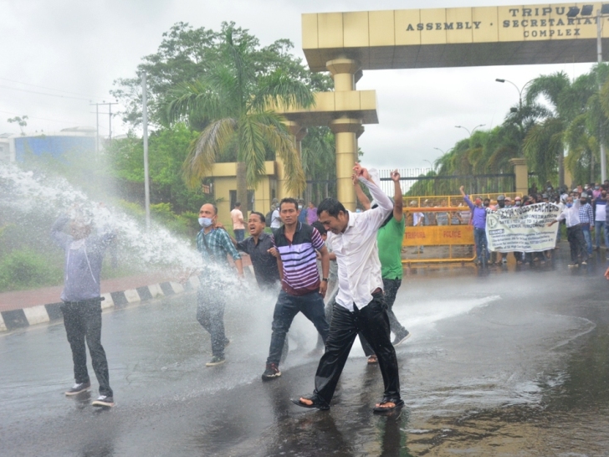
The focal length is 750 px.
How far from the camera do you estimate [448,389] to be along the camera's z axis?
5.97m

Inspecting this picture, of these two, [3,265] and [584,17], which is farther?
[584,17]

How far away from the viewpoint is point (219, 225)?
7.72 metres

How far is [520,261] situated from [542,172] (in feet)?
57.5

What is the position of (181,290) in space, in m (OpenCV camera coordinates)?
(-2.71, 1.36, 16.56)

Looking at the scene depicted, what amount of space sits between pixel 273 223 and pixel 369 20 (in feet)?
39.1

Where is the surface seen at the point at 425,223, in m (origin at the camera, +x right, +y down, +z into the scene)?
(3.49, -0.13, 21.70)

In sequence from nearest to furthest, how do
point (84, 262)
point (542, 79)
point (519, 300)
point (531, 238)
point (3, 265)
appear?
point (84, 262), point (519, 300), point (3, 265), point (531, 238), point (542, 79)

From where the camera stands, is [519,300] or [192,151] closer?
[519,300]

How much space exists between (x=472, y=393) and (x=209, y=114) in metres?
20.3

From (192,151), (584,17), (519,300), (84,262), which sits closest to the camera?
(84,262)

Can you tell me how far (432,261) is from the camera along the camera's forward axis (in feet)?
68.1

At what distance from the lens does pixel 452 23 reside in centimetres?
3024

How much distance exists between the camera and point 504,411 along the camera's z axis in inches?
207

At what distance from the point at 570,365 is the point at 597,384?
0.74 m

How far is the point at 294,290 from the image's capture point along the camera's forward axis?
22.4ft

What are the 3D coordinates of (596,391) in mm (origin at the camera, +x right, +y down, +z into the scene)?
(2225, 1242, 5748)

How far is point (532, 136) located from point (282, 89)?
15972 millimetres

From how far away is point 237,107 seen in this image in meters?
24.6

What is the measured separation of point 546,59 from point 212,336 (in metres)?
29.3

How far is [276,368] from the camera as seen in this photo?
677cm

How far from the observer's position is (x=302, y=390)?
6.28 m
